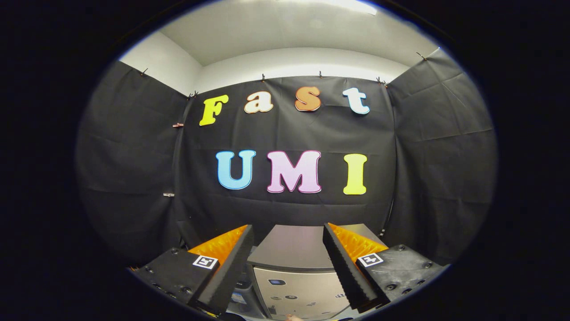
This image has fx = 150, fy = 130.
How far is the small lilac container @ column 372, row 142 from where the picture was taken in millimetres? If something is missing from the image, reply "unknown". unknown
Which sits in front relative to the camera, pixel column 213, row 179 or pixel column 371, row 191? pixel column 371, row 191
